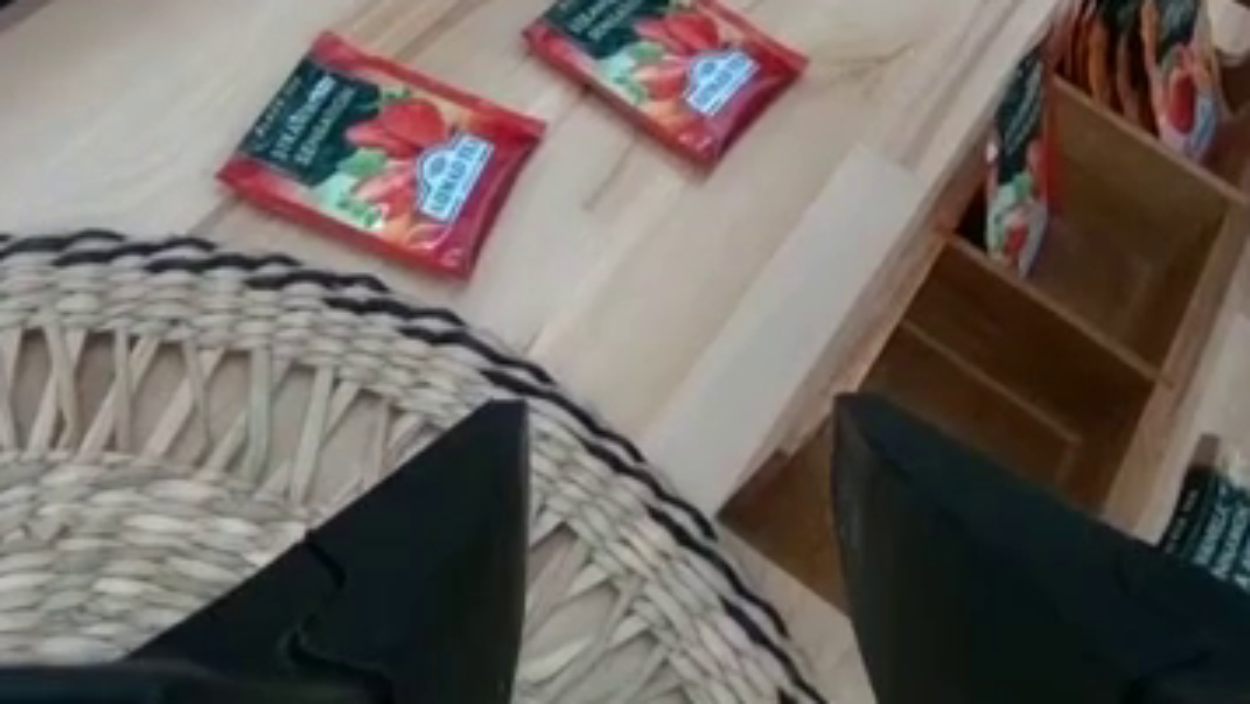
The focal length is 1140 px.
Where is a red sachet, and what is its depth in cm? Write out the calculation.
Location: (379, 155)
Edges: (267, 107), (499, 206)
Apparent size = √((499 - 267)² + (206 - 107)²) = 252 px
Actual size ≈ 7.3 cm
Distance from the camera = focal length · actual size / apparent size = 1140 · 7.3 / 252 = 33.0 cm
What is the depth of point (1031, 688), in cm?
6.9
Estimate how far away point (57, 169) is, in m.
0.309
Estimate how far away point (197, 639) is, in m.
0.062
